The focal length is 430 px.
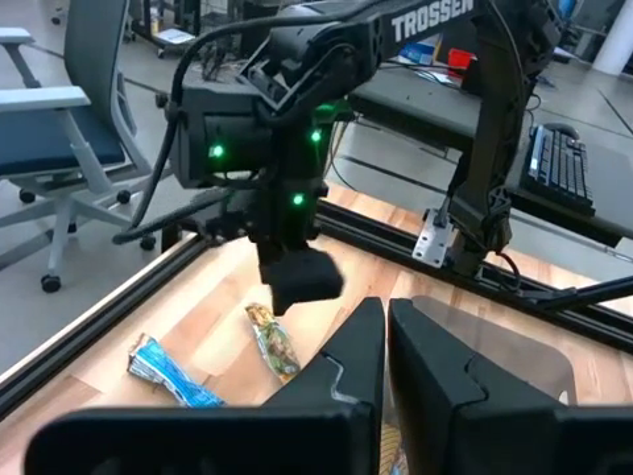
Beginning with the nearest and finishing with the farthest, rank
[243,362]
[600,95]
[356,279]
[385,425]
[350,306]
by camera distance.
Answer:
[385,425] < [243,362] < [350,306] < [356,279] < [600,95]

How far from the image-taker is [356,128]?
3562mm

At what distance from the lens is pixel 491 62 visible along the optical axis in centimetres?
46.0

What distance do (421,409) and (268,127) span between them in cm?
28.5

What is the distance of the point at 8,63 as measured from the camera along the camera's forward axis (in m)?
3.213

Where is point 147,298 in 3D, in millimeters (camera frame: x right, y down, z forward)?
(-209, 76, 542)

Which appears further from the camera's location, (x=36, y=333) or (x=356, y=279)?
(x=36, y=333)

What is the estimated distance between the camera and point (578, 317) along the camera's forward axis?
635 millimetres

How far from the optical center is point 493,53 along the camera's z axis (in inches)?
17.66

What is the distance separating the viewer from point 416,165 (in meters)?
3.178

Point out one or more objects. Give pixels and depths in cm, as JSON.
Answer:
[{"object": "blue bar", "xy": [165, 370], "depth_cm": 43.5}, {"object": "green-and-orange bar", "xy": [272, 339], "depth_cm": 49.5}]

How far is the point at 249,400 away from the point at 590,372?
1.530 ft

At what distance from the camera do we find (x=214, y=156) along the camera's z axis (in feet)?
1.039

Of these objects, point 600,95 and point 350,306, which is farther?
point 600,95

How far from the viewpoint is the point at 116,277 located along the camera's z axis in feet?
5.640

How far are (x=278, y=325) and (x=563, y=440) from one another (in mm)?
491

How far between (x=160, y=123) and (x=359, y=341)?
3128mm

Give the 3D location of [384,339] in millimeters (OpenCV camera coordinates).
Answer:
(13, 20, 82)
